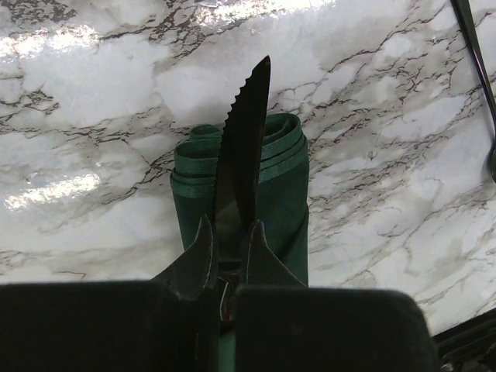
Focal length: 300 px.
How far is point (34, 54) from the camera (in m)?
0.13
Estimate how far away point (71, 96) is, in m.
0.14
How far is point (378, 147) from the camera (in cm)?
21.9
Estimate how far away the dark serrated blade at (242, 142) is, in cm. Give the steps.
Physical span: about 1.6 cm
Endpoints: (221, 140), (262, 144)
Apparent span = sqrt((262 - 221)^2 + (144 - 140)^2) = 41 px
Distance = focal length * physical span / apparent span = 300 * 1.6 / 41 = 11.7 cm
